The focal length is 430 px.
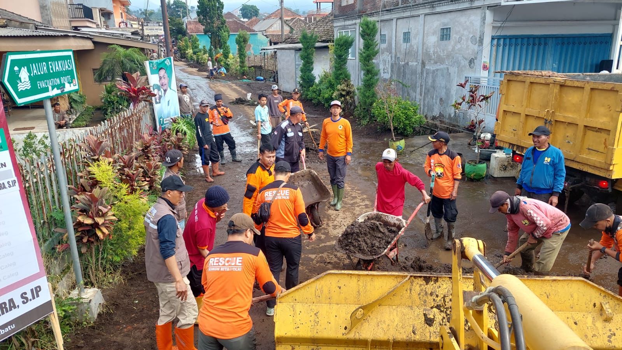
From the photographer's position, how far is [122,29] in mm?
29469

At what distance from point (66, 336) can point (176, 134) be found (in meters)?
7.64

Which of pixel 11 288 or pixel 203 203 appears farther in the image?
pixel 203 203

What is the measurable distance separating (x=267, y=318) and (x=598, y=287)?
3438 millimetres

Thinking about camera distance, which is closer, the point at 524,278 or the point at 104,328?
the point at 524,278

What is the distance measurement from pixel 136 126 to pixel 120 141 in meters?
1.35

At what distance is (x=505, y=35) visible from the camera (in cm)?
1265

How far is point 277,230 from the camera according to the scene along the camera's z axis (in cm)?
486

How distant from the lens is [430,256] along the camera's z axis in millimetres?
6547

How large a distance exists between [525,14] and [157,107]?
10.8 metres

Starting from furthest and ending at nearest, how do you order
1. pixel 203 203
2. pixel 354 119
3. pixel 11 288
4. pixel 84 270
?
pixel 354 119 → pixel 84 270 → pixel 203 203 → pixel 11 288

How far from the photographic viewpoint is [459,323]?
2.71 meters

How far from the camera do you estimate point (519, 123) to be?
7.94 meters

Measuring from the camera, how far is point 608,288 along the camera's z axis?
18.4 feet

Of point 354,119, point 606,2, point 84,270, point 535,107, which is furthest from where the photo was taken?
point 354,119

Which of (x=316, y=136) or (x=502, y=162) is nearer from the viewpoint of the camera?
(x=502, y=162)

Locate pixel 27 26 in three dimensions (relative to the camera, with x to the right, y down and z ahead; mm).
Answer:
(-9323, -4866, 13977)

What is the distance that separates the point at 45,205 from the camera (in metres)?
4.91

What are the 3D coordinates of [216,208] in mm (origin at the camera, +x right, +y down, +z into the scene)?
(-961, 346, 4348)

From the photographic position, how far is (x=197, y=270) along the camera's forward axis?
15.5 feet

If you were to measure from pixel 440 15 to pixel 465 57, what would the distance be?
2.06 metres

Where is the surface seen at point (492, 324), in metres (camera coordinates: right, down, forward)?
(1.52, 1.25, 3.56)

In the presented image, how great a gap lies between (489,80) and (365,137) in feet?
14.9
